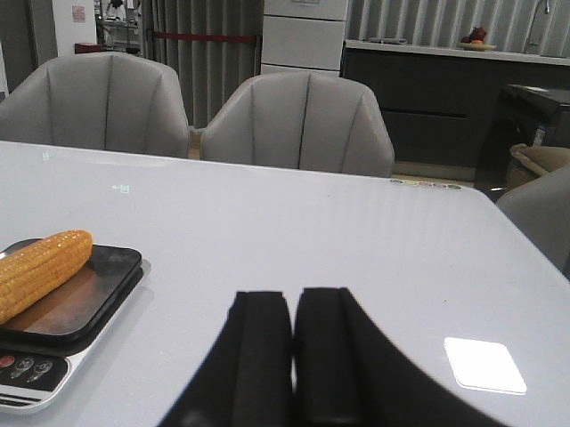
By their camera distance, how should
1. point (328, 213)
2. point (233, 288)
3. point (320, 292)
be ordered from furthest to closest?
point (328, 213) → point (233, 288) → point (320, 292)

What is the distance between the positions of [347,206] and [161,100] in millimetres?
643

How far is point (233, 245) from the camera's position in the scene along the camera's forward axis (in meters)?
0.567

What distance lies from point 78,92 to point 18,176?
0.502 metres

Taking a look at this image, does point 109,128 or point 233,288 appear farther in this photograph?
point 109,128

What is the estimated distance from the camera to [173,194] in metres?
0.718

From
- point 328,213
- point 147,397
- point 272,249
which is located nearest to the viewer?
point 147,397

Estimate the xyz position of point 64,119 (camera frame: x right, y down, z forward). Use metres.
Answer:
(-0.574, -0.220, 1.166)

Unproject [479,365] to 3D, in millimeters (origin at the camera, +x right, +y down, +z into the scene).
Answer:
(175, 144, 394)

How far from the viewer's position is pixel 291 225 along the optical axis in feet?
2.093

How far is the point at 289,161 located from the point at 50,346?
0.893 m

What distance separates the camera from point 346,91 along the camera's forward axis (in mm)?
1133

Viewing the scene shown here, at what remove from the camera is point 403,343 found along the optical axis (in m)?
0.413

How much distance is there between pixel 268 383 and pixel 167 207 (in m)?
0.617

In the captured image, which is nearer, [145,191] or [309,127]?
[145,191]

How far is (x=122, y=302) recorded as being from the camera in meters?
0.401

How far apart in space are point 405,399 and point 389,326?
0.390 metres

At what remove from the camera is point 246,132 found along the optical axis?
1142 mm

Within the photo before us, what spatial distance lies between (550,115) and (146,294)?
5.486 ft

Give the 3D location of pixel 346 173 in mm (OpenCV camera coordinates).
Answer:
(163, -77, 1118)

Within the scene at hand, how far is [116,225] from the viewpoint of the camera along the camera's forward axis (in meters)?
0.601

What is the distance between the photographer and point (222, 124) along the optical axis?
1.103m

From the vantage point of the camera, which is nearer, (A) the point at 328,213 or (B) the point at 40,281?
(B) the point at 40,281
